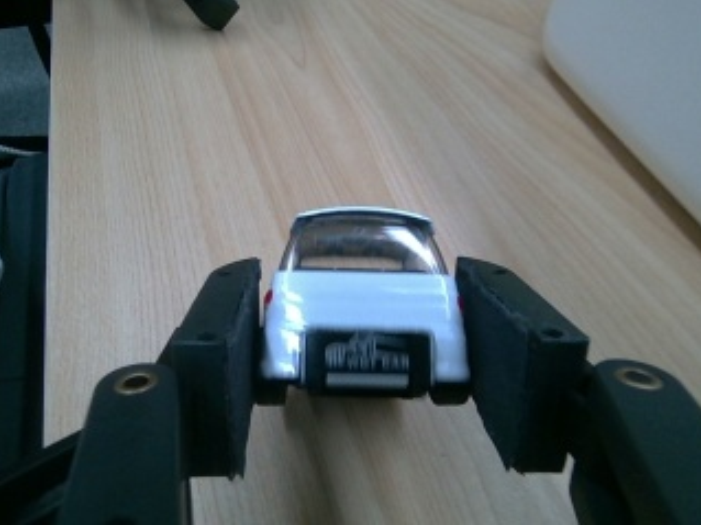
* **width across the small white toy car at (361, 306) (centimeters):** 3.7
